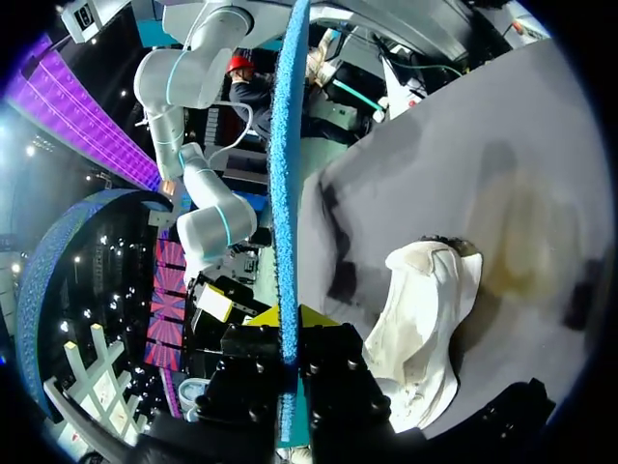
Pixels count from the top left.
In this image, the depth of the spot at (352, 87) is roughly 146.6 cm.
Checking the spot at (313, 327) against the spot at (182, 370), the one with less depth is the spot at (313, 327).
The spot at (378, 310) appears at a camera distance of 34.9 cm.
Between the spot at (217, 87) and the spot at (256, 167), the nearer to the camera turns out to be the spot at (217, 87).
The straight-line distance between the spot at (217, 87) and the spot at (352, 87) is 166.6 cm.
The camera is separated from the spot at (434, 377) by 13.9 cm.
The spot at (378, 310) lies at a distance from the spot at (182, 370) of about 745.1 cm.
